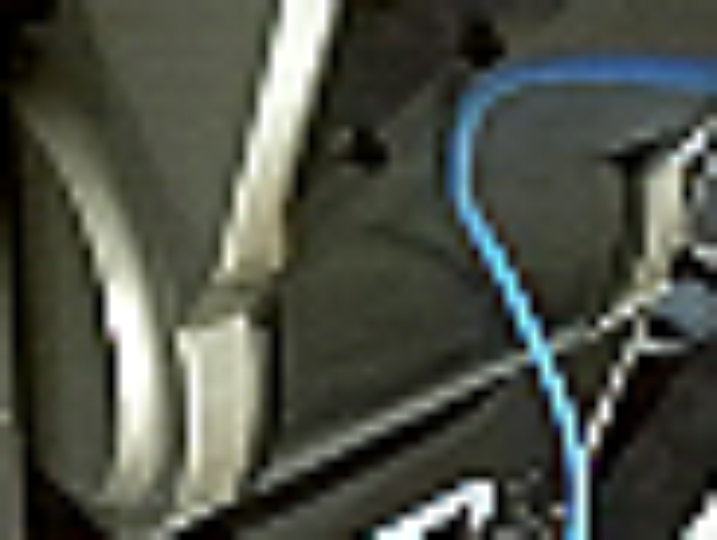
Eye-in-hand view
**Question:** Estimate the distance that separates pixel (99, 228) and pixel (593, 5). I need it in cm. Leave out the unit.
**Answer:** 11

**Question:** what's the real distance pixel (464, 405) to pixel (205, 369)
I need it in cm. Leave out the unit.
**Answer:** 18

**Question:** pixel (205, 369) or pixel (593, 5) nearer to camera
**Answer:** pixel (593, 5)

**Question:** Tell me which of pixel (440, 205) and pixel (499, 487) is more distant from the lens.
**Answer:** pixel (499, 487)

**Question:** Order pixel (358, 5) and pixel (464, 405) by distance to the camera: which is closest?
**Answer:** pixel (358, 5)

**Question:** From pixel (499, 487), how far is pixel (358, 5), in cm? Leave out the unit.
**Answer:** 31

